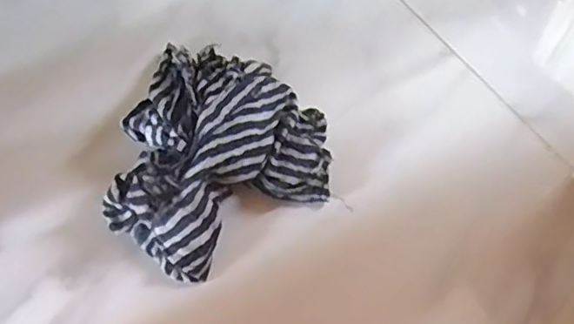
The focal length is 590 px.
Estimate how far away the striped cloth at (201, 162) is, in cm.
47.4
